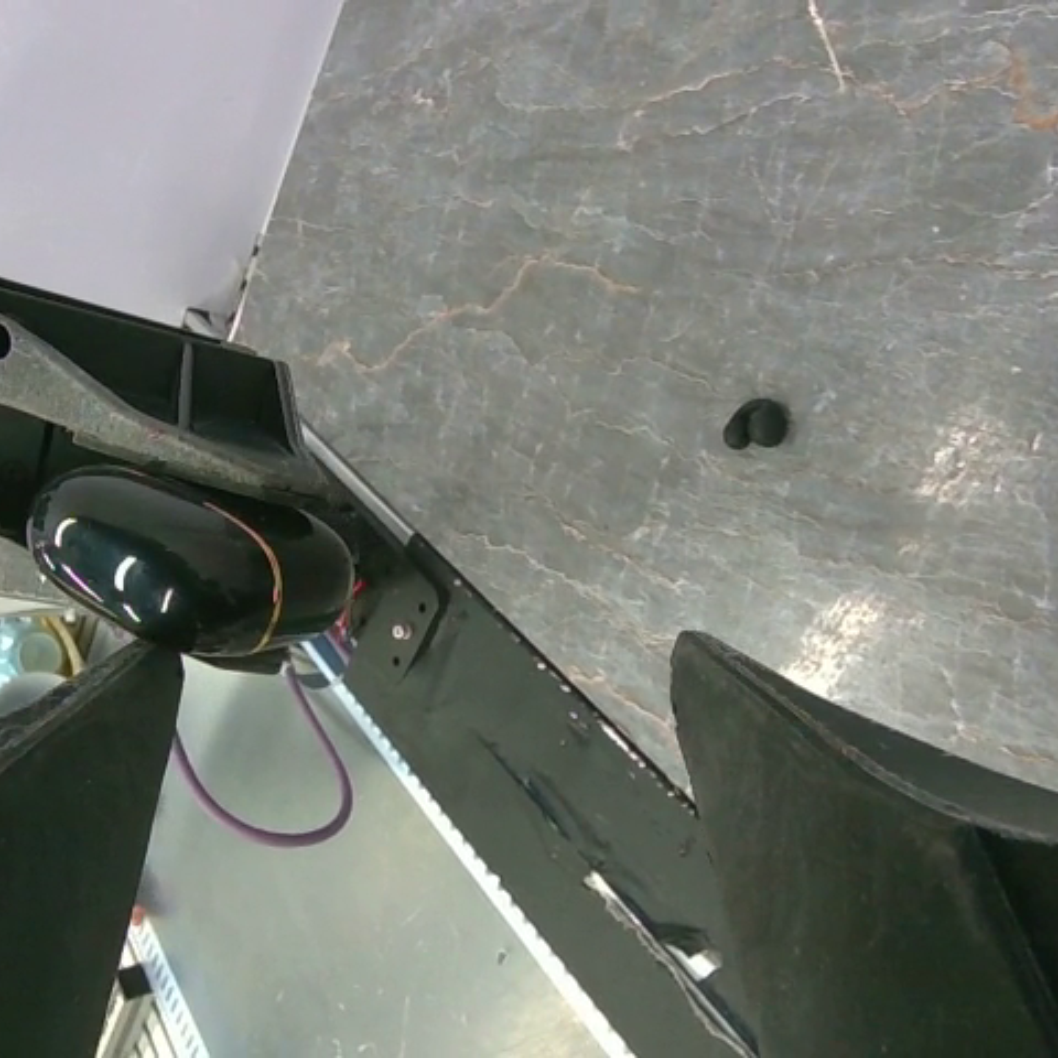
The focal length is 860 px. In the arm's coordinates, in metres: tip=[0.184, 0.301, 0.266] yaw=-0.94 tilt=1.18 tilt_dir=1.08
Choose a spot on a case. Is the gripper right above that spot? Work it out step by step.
Case: at (188, 569)
Where the gripper would land: (916, 635)
Gap right in the picture ≈ -0.011 m
Gap up in the picture ≈ 0.013 m
Picture right, in the arm's axes = (cos(yaw), sin(yaw)) = (cos(-0.94), sin(-0.94)) = (0.590, -0.808)
Picture up, in the arm's axes = (-sin(yaw), cos(yaw)) = (0.808, 0.590)
Move = gap right * picture right + gap up * picture up = -0.011 * (0.590, -0.808) + 0.013 * (0.808, 0.590) = (0.004, 0.017) m
Target = tip + move = (0.184, 0.301) + (0.004, 0.017) = (0.188, 0.318) m
Distance to move = sqrt(0.004^2 + 0.017^2) = 0.017 m
Lined up (within 0.02 m)? 0.017 < 0.02, so yes
